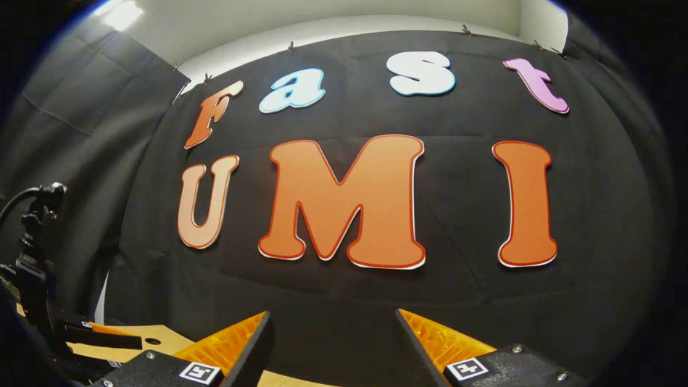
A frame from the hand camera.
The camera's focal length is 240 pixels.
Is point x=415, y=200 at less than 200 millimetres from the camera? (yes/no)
No
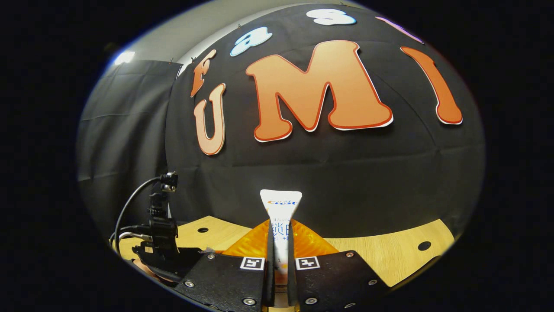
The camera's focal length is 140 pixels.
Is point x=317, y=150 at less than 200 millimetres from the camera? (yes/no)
No
